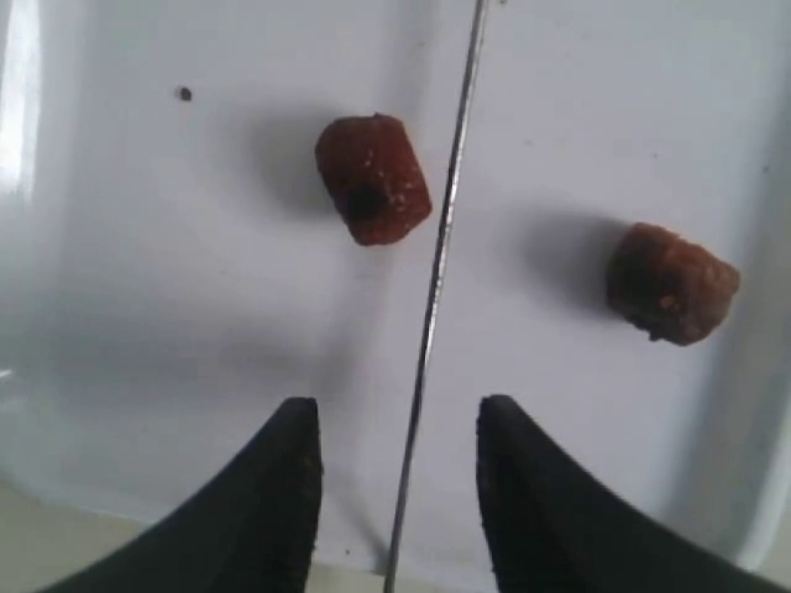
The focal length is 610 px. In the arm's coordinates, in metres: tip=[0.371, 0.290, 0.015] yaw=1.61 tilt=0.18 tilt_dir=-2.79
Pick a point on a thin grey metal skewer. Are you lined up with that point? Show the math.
Thin grey metal skewer: at (418, 376)
Where the gripper would land: (405, 390)
Gap right in the image ≈ 0.003 m
Gap up in the image ≈ 0.004 m
Image right, in the arm's axes = (cos(yaw), sin(yaw)) = (cos(1.61), sin(1.61)) = (-0.039, 0.999)
Image up, in the arm's axes = (-sin(yaw), cos(yaw)) = (-0.999, -0.039)
Move = gap right × image right + gap up × image up = 0.003 × (-0.039, 0.999) + 0.004 × (-0.999, -0.039) = (-0.004, 0.003) m
New position = tip + move = (0.371, 0.290) + (-0.004, 0.003) = (0.367, 0.293) m
Length of the move = √((-0.004)² + 0.003²) = 0.005 m
Lined up (within 0.02 m)? 0.005 < 0.02, so yes
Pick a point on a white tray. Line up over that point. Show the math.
White tray: at (188, 284)
Where the gripper would land: (405, 390)
Gap right in the image ≈ -0.052 m
Gap up in the image ≈ 0.024 m
Image right, in the arm's axes = (cos(yaw), sin(yaw)) = (cos(1.61), sin(1.61)) = (-0.039, 0.999)
Image up, in the arm's axes = (-sin(yaw), cos(yaw)) = (-0.999, -0.039)
Move = gap right × image right + gap up × image up = -0.052 × (-0.039, 0.999) + 0.024 × (-0.999, -0.039) = (-0.022, -0.053) m
New position = tip + move = (0.371, 0.290) + (-0.022, -0.053) = (0.349, 0.237) m
Length of the move = √((-0.022)² + (-0.053)²) = 0.057 m
Lined up to begin with (within 0.02 m)? 0.057 ≥ 0.02, so no
